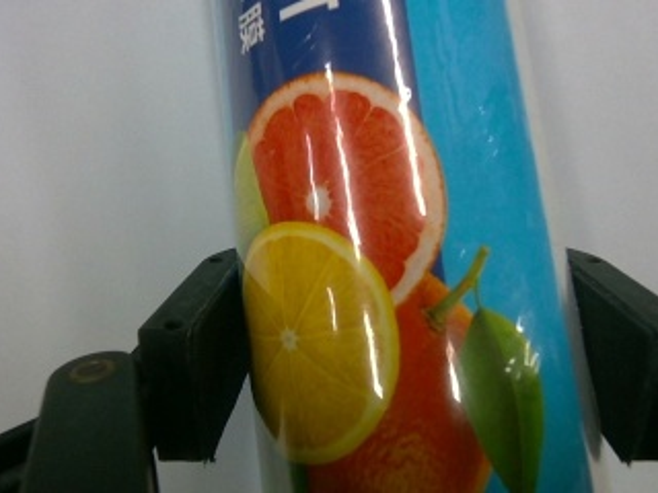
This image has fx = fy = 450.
For the spot at (44, 255) and the glossy roll near (379, 255), which is farther from the camera?
Answer:
spot at (44, 255)
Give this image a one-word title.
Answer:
Citrus
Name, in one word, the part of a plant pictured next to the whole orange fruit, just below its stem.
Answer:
Leaf
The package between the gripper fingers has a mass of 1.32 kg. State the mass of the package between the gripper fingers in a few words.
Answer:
1.32 kg
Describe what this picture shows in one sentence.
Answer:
A shiny package printed with citrus fruit on a blue background lies on a white surface between two black gripper fingers.
